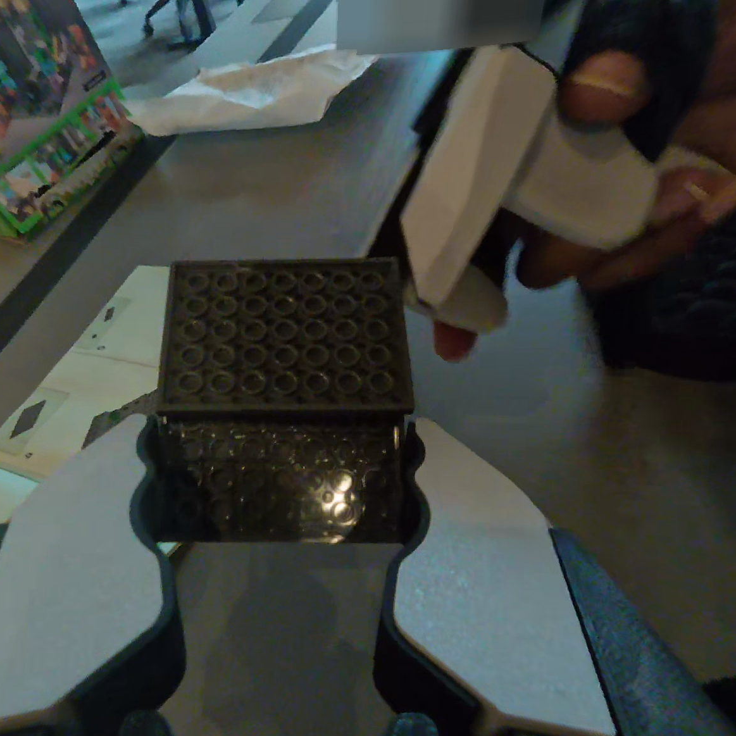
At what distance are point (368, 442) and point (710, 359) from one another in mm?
202

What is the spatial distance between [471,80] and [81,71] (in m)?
0.531

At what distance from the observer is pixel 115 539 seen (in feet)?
0.249

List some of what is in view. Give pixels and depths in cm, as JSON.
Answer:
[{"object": "dark plate", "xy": [283, 338], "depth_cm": 13.1}]

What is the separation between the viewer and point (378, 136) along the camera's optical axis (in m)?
0.486

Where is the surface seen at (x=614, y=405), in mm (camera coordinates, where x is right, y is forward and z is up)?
(113, 265, -23)

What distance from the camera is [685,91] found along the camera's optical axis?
153 millimetres

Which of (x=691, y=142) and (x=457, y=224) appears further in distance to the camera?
(x=691, y=142)

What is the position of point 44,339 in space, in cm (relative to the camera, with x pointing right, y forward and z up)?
(-25.5, 37.3, 2.1)

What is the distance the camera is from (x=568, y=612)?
0.246 feet

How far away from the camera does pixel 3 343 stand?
0.379 meters

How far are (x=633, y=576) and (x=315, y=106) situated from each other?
1.465 ft

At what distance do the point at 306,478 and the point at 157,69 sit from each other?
352.7 cm

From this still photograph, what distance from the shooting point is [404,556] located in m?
0.082

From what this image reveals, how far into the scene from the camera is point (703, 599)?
0.200 m

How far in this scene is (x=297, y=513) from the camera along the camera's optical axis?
4.88 inches
